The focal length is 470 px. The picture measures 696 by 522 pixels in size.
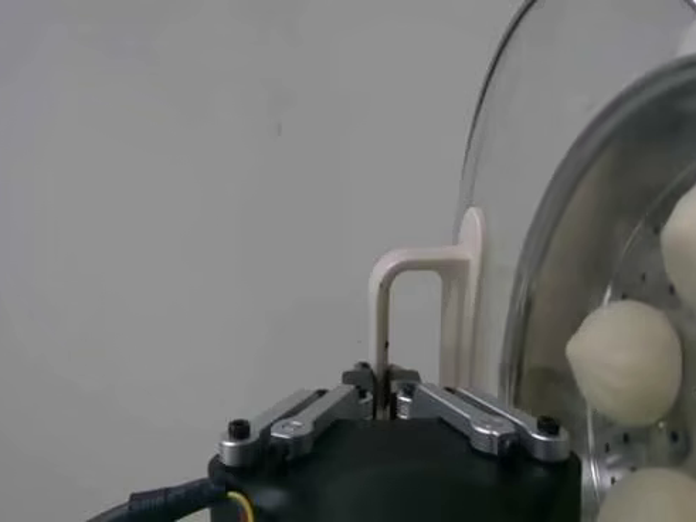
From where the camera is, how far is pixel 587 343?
0.956 ft

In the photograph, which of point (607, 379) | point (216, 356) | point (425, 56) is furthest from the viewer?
point (216, 356)

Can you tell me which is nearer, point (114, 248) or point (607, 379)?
point (607, 379)

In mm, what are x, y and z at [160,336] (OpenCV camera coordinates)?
(-228, 92, 568)

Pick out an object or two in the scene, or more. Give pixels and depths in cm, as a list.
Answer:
- steamed baozi (627, 362): 27.1 cm

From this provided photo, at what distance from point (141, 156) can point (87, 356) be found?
25.3cm

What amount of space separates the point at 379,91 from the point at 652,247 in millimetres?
341

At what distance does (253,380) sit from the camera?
56.9 cm

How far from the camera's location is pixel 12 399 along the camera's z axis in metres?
0.577

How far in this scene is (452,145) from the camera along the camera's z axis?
0.536m

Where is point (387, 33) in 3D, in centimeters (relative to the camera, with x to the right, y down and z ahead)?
(4.5, -25.8, 53.0)

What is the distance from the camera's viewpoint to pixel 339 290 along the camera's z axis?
55.5 centimetres

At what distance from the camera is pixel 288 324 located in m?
0.561

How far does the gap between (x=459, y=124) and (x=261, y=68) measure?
0.237 metres

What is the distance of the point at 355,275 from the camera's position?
21.75 inches

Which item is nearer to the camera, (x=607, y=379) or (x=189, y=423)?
(x=607, y=379)

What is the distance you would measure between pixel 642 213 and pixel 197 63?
47.9cm

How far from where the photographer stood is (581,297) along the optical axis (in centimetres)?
34.0
